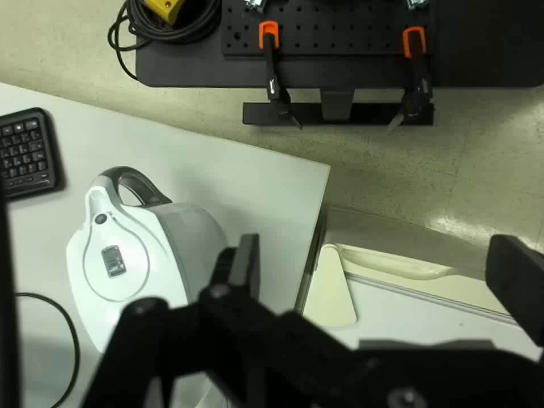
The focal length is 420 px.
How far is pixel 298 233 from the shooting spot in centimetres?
74.6

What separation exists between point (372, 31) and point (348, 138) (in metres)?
0.906

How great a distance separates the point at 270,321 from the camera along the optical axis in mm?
97

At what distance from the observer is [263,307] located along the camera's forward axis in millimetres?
109

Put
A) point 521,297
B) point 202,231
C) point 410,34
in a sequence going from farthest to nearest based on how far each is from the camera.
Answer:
1. point 202,231
2. point 410,34
3. point 521,297

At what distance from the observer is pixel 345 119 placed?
1.346 metres

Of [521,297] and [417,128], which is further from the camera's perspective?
[417,128]

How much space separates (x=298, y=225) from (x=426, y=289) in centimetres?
26.4

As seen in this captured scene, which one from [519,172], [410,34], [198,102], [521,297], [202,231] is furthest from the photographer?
[198,102]

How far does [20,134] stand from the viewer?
79.2 centimetres

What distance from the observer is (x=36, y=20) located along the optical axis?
1.655m

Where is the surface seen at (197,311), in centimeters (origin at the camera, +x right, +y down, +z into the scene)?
(-2.0, 2.9, 11.5)

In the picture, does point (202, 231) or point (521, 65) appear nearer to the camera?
point (521, 65)

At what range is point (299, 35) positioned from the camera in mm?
576

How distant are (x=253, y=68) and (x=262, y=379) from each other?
0.568 metres

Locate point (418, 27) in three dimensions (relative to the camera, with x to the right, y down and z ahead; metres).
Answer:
(0.196, -0.236, 0.546)

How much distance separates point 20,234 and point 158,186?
0.299 m

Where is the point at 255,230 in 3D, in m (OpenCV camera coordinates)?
(-0.030, 0.048, 0.760)

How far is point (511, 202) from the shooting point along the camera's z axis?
1.356 meters

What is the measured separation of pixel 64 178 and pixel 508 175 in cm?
130.5

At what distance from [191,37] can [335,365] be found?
609 millimetres

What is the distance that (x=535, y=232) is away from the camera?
4.407 feet

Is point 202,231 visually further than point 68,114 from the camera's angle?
No
